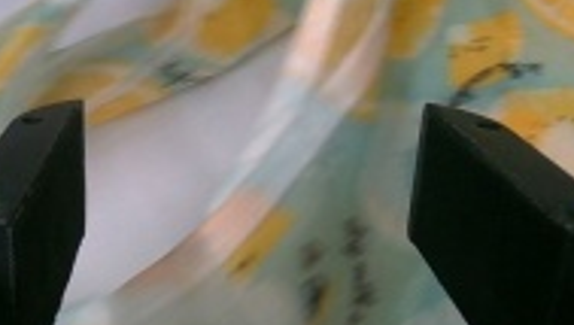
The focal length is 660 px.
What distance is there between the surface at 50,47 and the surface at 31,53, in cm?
0.6cm
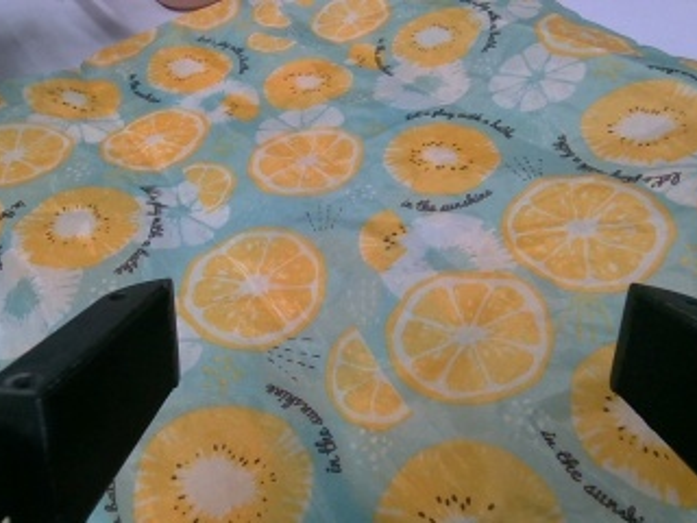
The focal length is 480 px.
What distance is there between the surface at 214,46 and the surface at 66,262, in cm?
16.8cm
